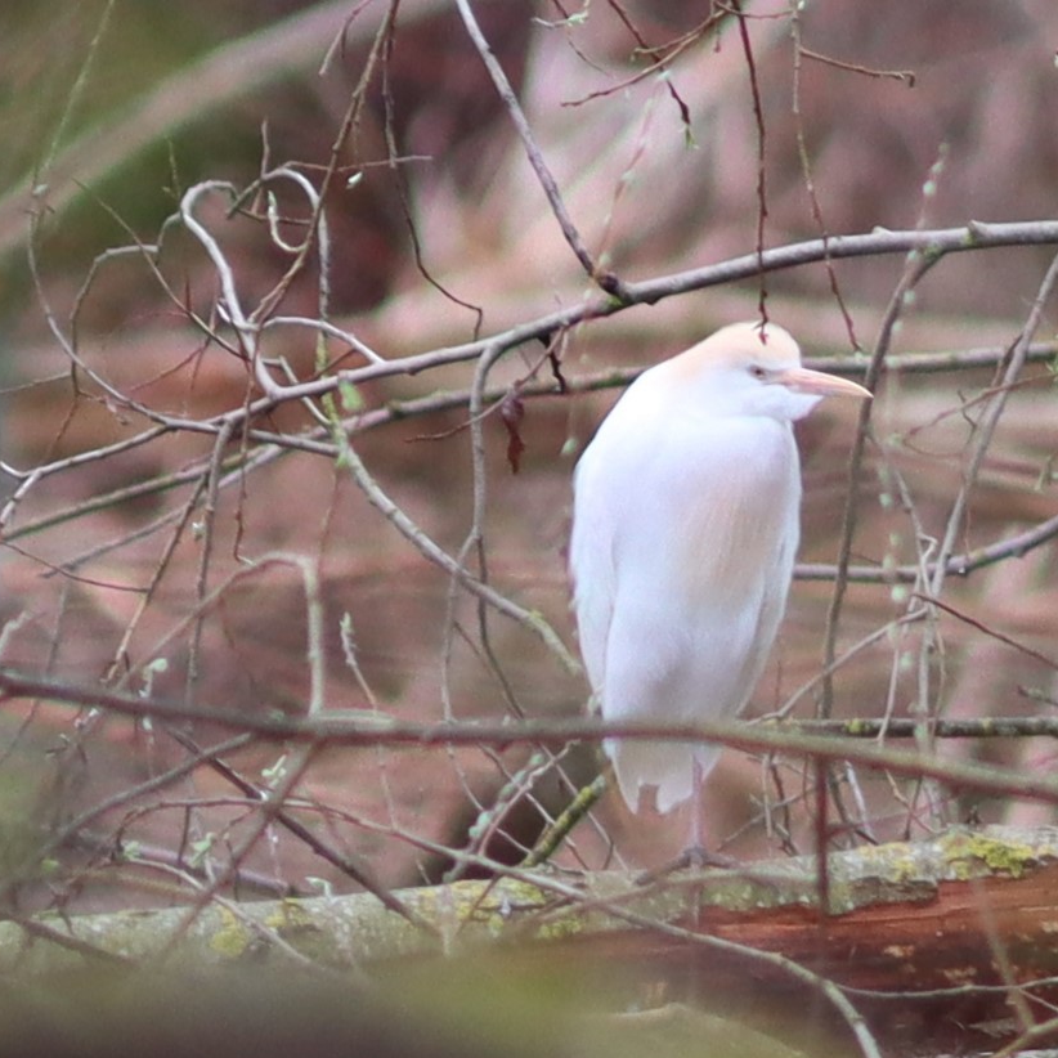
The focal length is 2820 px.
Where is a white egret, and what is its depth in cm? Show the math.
Position in the image: (691, 546)
Edge pixels: (635, 807), (735, 327)
Apparent size = √((735 - 635)² + (807 - 327)²) = 490 px
True size ≈ 36.0 cm
Depth = focal length · true size / apparent size = 2820 · 36.0 / 490 = 207.2 cm
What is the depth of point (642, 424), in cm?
203.2
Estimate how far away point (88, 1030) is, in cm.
94.7
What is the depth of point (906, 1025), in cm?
162.1
